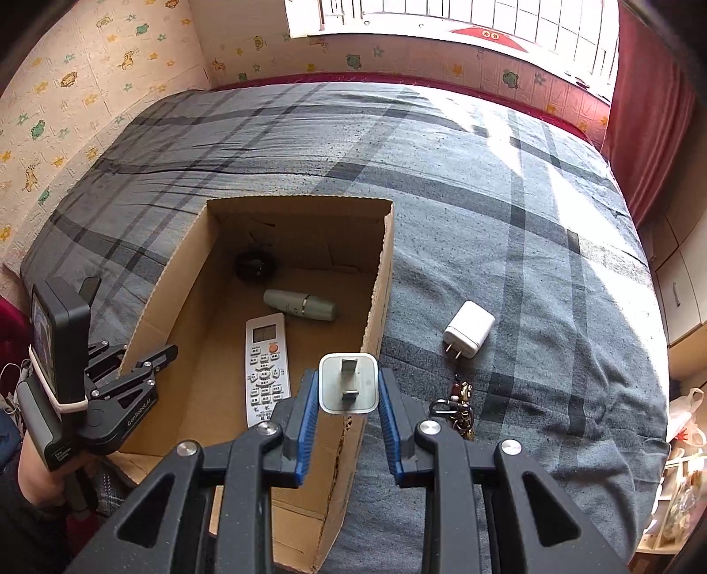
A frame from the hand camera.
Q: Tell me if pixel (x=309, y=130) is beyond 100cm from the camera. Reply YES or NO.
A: NO
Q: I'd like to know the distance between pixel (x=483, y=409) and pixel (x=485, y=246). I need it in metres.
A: 0.221m
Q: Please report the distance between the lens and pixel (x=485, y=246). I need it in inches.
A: 13.4in
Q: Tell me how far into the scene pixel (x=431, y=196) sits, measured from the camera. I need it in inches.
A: 15.7in
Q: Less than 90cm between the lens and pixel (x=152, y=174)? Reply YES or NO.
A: YES
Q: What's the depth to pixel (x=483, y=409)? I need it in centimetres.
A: 24.4cm
